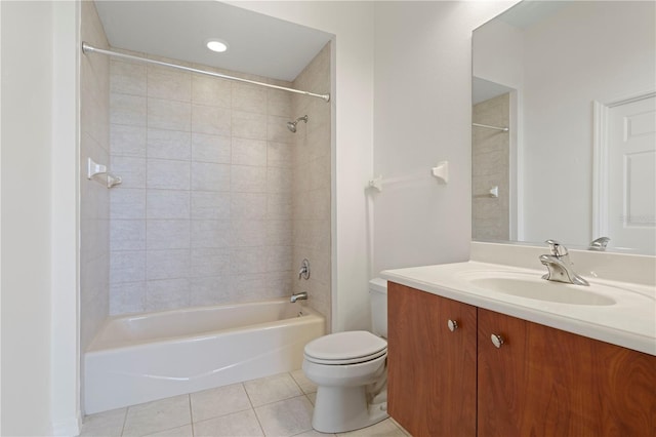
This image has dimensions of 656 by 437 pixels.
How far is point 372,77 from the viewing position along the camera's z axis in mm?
2197

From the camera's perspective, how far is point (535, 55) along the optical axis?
4.00ft

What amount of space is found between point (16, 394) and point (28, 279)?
41 centimetres

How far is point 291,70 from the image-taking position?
2.67 metres

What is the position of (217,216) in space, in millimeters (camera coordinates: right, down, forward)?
(-955, -13, 2604)

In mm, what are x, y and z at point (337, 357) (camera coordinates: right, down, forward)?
(46, 661, 1429)

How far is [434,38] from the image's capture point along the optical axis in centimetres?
168

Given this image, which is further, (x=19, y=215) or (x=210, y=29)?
(x=210, y=29)

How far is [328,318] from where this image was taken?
2.17 m

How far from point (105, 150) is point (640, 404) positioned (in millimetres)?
2756

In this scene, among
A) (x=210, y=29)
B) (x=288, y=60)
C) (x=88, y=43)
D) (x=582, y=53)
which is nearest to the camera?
(x=582, y=53)

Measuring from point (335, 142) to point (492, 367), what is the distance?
64.8 inches

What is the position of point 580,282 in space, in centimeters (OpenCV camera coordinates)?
(81, 21, 96)

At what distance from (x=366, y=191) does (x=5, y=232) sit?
1.82 m

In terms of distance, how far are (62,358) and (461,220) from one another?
2.07 metres

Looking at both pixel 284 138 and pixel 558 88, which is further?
pixel 284 138

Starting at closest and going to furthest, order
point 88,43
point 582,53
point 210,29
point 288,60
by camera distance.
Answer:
point 582,53 < point 88,43 < point 210,29 < point 288,60

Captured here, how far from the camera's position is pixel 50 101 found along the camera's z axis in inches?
55.6

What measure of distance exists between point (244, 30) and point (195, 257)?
178cm

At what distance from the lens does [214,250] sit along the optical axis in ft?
8.51

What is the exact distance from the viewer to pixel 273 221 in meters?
2.81

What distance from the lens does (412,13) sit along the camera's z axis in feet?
6.00

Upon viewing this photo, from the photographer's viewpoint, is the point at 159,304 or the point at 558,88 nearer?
the point at 558,88
